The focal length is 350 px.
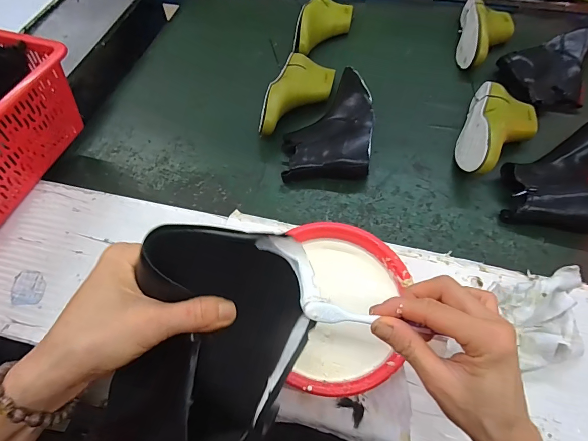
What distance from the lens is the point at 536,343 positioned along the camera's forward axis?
41.5 centimetres

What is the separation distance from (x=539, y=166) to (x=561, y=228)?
114 mm

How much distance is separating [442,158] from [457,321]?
441 millimetres

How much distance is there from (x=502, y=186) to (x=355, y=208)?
24.7cm

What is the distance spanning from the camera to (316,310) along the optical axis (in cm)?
26.5

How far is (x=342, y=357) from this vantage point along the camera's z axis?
15.13 inches

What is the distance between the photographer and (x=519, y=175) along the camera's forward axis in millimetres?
562

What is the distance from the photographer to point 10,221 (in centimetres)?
53.1

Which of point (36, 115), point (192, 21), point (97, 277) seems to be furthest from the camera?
point (192, 21)

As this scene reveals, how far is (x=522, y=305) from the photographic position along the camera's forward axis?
401 mm

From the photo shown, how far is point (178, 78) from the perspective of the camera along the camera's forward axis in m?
0.74

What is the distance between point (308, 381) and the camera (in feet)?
1.15

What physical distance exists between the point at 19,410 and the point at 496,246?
1.921 ft

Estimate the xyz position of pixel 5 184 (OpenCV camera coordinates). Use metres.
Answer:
(-0.420, -0.053, 0.499)

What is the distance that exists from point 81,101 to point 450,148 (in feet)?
3.38

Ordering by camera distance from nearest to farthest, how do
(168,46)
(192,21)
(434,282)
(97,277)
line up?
1. (97,277)
2. (434,282)
3. (168,46)
4. (192,21)

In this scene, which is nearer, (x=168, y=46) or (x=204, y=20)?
(x=168, y=46)

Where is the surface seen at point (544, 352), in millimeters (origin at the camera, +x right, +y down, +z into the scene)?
(293, 155, 415)

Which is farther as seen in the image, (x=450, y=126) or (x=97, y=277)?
(x=450, y=126)

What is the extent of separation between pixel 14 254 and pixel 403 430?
56.9 centimetres

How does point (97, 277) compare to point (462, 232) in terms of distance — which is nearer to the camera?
point (97, 277)

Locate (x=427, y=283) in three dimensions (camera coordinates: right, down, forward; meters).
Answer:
(0.109, 0.051, 0.287)

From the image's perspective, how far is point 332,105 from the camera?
662 millimetres
